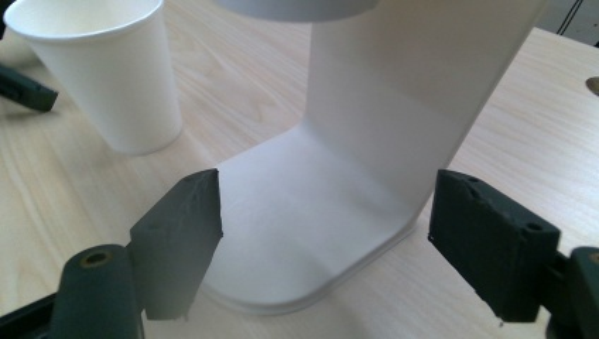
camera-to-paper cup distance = 16.8 cm
